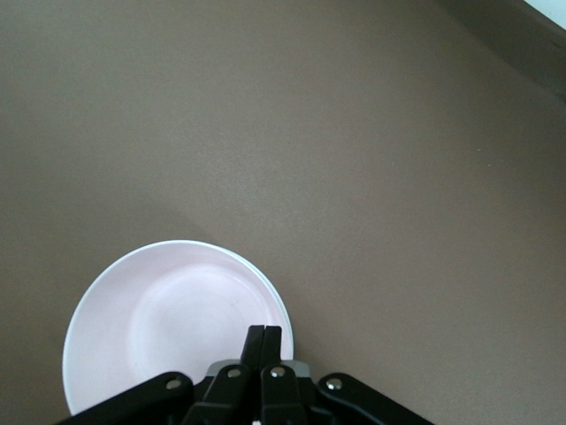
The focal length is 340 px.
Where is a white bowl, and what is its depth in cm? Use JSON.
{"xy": [175, 305], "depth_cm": 22.2}
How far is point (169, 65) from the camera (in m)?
0.250
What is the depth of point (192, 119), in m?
0.246
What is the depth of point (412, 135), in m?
0.258
